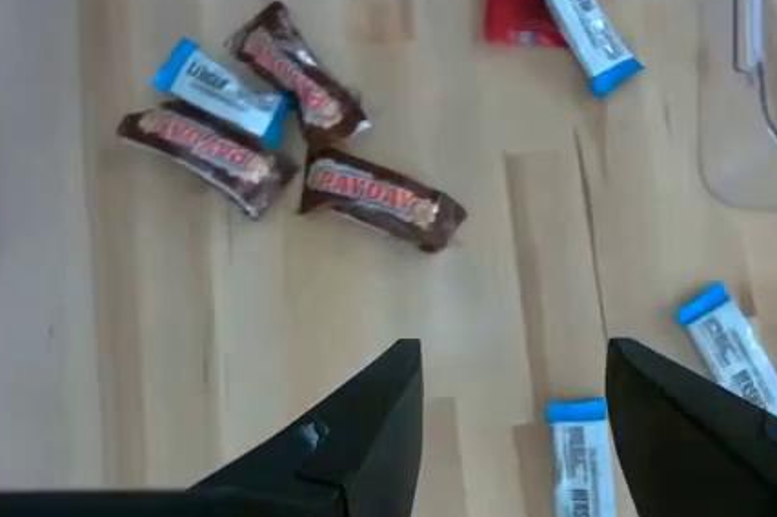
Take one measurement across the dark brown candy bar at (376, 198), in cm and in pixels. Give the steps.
Physical span ≈ 9.0 cm
Edge pixels: (306, 176), (458, 224)
Span in the image = √((458 − 306)² + (224 − 176)²) = 159 px
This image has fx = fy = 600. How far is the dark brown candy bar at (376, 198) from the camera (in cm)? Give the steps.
Depth = focal length × physical span ÷ span in the image = 600 × 9.0 ÷ 159 = 34.0 cm
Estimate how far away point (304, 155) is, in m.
0.354
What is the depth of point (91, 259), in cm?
35.0
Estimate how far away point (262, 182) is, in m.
0.336
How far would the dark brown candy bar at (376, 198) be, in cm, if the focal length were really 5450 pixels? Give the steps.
Depth = focal length × physical span ÷ span in the image = 5450 × 9.0 ÷ 159 = 308.5 cm
